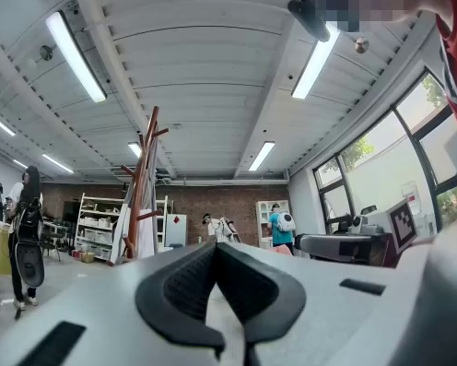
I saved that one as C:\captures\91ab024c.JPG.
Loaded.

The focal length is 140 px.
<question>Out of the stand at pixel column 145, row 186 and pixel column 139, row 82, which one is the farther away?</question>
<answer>pixel column 139, row 82</answer>
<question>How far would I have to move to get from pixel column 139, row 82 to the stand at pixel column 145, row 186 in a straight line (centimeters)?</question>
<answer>~175 cm</answer>
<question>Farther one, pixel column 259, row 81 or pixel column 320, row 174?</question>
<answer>pixel column 320, row 174</answer>
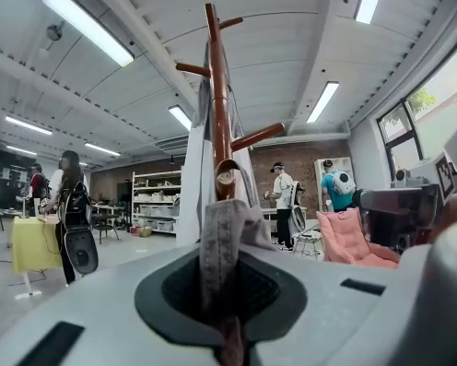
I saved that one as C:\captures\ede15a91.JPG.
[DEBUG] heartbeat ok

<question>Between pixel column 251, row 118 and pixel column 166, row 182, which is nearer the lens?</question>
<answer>pixel column 251, row 118</answer>
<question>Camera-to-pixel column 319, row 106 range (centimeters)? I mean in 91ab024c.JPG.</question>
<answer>~201 cm</answer>
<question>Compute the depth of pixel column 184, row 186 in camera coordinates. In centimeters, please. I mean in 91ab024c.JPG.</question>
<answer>~416 cm</answer>
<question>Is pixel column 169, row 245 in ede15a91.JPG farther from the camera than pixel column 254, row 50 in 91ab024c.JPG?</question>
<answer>yes</answer>
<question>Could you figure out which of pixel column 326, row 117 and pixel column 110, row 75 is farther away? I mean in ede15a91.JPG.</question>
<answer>pixel column 326, row 117</answer>
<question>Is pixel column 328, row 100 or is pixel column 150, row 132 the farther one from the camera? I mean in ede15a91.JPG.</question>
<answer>pixel column 150, row 132</answer>
